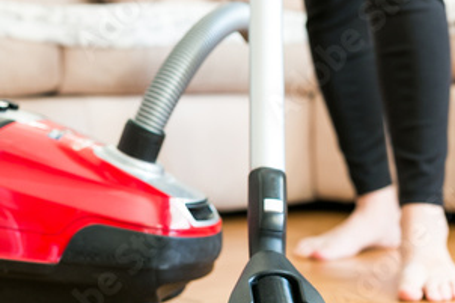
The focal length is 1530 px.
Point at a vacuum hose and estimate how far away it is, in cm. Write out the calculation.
Location: (178, 79)
Edge pixels: (125, 153), (234, 2)
Size in pixels = √((234 − 125)² + (153 − 2)²) = 186 px
True size ≈ 21.1 cm
Depth = focal length × true size / size in pixels = 1530 × 21.1 / 186 = 173.6 cm
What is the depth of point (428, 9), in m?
1.813
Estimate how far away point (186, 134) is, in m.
2.572
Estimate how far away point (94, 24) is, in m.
2.492
